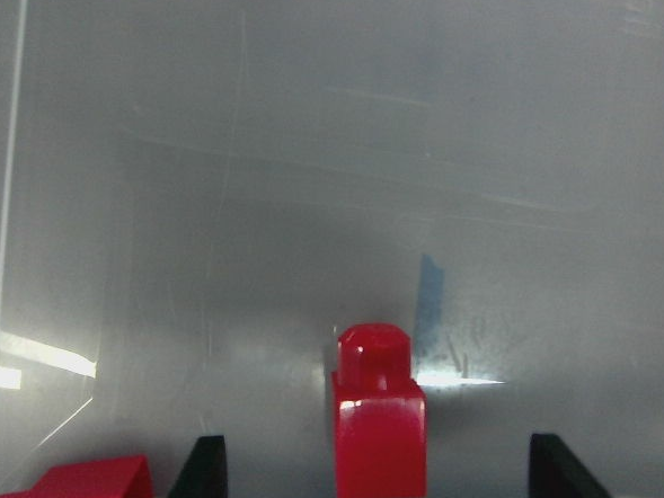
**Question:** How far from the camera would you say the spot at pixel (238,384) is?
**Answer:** Its depth is about 0.209m.

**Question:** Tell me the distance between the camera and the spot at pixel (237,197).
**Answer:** Maybe 0.203m.

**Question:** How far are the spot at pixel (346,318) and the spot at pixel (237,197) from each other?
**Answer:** It's about 0.064m.

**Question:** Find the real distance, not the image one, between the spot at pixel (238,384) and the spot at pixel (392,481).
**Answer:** The distance is about 0.071m.

